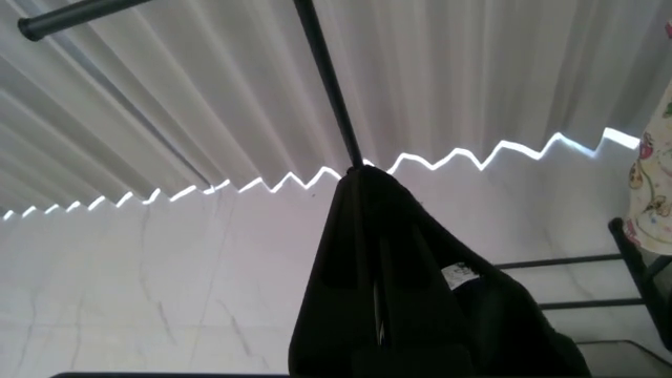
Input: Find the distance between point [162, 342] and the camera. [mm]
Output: 1308 millimetres
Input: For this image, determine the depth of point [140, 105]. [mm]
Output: 1238 millimetres
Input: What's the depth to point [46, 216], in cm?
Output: 185.4 centimetres
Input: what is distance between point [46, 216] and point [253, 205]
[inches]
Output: 49.9 inches
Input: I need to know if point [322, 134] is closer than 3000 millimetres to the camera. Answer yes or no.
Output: Yes
